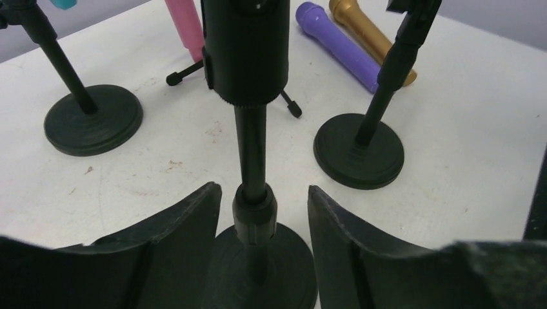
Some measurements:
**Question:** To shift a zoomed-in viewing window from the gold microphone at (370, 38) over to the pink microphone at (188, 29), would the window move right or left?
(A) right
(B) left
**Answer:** (B)

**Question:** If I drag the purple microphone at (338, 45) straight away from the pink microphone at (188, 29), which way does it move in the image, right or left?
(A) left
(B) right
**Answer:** (B)

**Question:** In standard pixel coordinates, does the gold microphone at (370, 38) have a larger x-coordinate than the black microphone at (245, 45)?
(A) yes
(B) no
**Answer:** (A)

